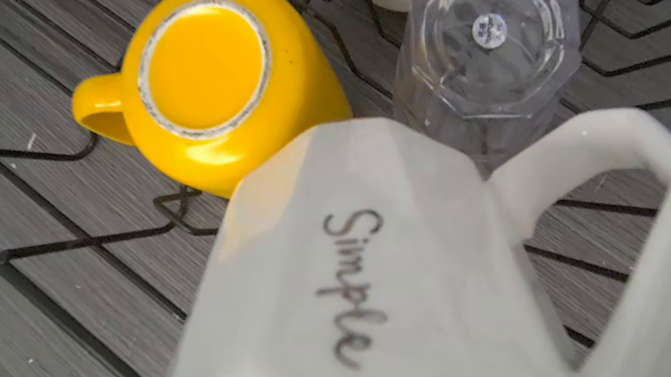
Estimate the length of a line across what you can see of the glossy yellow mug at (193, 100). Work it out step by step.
True span ~ 8.0 cm
Endpoints: (127, 145), (307, 25)
Span in pixels = sqrt((307 - 127)**2 + (145 - 25)**2) = 216 px
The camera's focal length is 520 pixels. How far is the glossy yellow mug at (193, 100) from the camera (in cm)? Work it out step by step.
Distance = focal length * true span / span in pixels = 520 * 8.0 / 216 = 19.3 cm
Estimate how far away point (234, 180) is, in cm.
18.9
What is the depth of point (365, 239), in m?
0.082
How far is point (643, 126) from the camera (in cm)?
9.6
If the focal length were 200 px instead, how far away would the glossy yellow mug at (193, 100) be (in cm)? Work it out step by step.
Distance = focal length * true span / span in pixels = 200 * 8.0 / 216 = 7.4 cm
